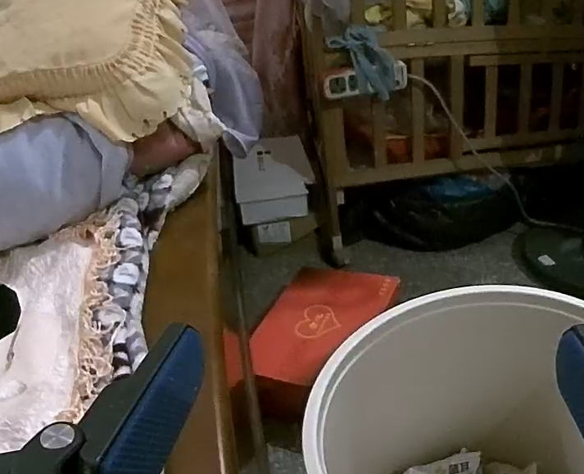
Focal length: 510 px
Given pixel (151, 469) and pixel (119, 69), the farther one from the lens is pixel (119, 69).
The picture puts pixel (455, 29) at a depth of 95.7 centimetres.
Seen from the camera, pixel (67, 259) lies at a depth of 49.9 centimetres.
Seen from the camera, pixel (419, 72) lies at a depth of 100.2 centimetres.
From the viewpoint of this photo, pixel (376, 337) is 37.9 centimetres away.
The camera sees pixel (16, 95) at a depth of 51.1 centimetres.
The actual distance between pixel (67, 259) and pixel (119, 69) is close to 21.3 centimetres.
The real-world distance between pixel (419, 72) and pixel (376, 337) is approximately 77.9 centimetres.
